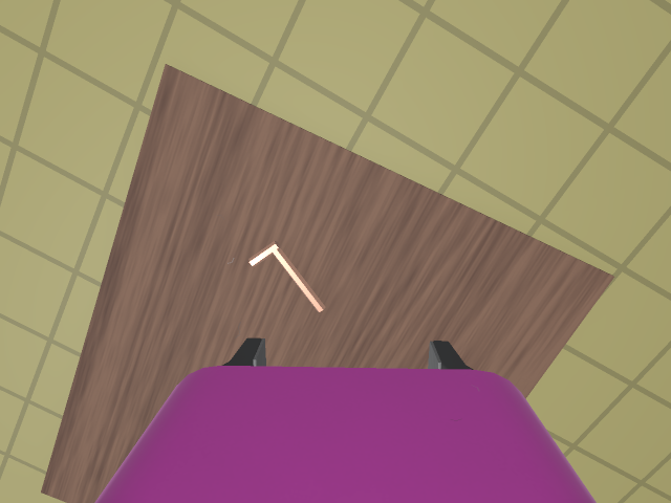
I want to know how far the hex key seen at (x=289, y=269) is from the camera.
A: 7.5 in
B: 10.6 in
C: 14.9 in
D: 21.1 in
A

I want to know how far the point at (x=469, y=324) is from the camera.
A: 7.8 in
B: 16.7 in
A

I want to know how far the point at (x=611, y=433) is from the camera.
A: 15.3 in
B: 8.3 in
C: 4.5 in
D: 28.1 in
B

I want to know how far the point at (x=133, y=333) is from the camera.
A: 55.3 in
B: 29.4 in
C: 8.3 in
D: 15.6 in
C

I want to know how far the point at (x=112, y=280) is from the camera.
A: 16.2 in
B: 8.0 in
B

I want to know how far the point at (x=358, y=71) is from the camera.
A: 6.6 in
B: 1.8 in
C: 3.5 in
A

